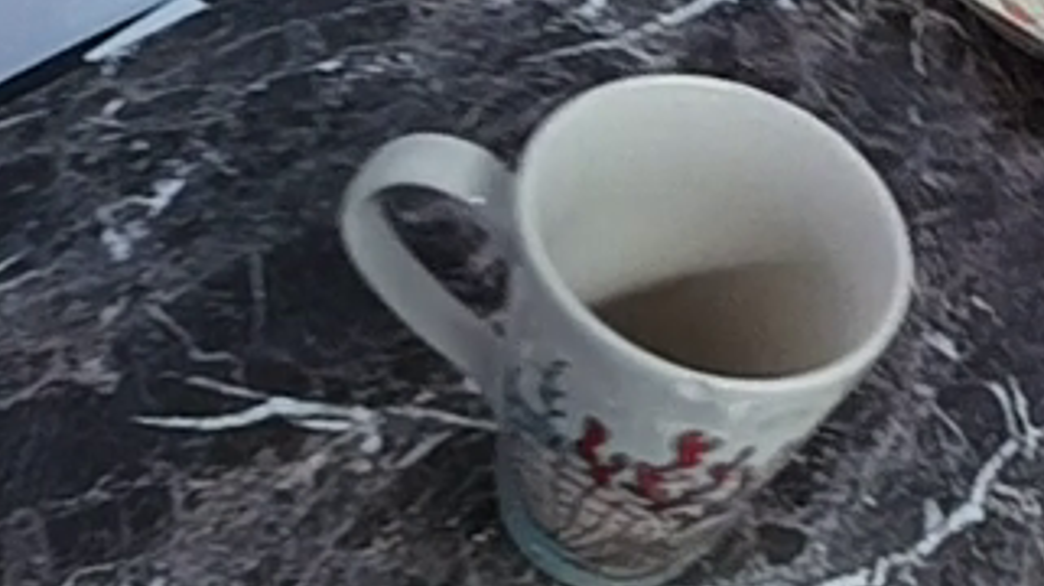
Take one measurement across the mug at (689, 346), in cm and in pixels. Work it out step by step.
Physical size ≈ 10.3 cm
Opposite edges: (555, 111), (767, 481)
Size in the image = √((767 - 555)² + (481 - 111)²) = 426 px
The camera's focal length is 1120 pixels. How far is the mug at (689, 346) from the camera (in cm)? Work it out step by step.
Distance = focal length × physical size / size in the image = 1120 × 10.3 / 426 = 27.1 cm
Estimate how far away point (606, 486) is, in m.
0.270
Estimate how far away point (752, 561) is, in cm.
34.4
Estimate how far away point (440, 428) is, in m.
0.371
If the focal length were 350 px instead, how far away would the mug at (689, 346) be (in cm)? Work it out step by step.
Distance = focal length × physical size / size in the image = 350 × 10.3 / 426 = 8.5 cm
